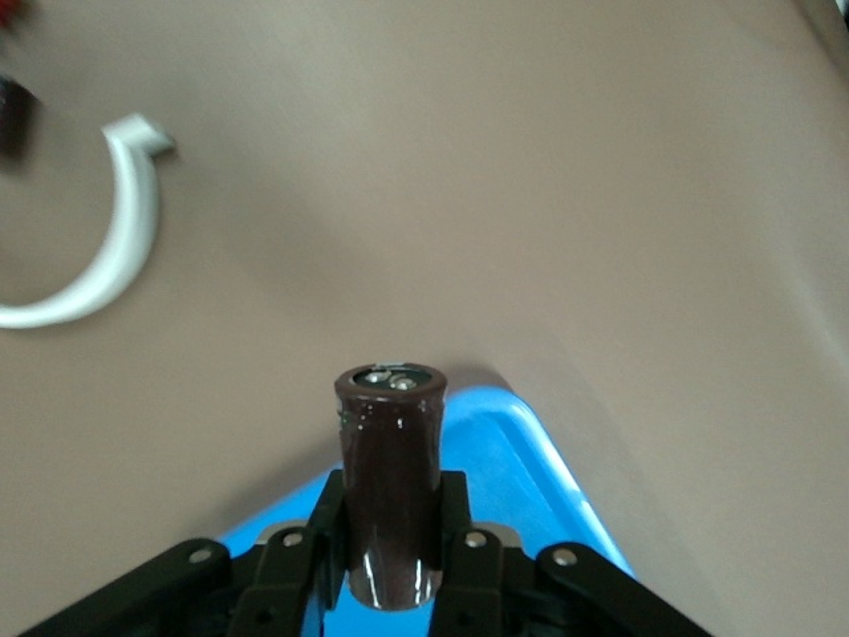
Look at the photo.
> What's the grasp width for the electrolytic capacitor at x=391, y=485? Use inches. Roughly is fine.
1 inch
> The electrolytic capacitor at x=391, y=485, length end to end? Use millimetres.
66 millimetres
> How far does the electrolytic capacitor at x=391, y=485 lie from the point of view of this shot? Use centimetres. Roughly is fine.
13 centimetres
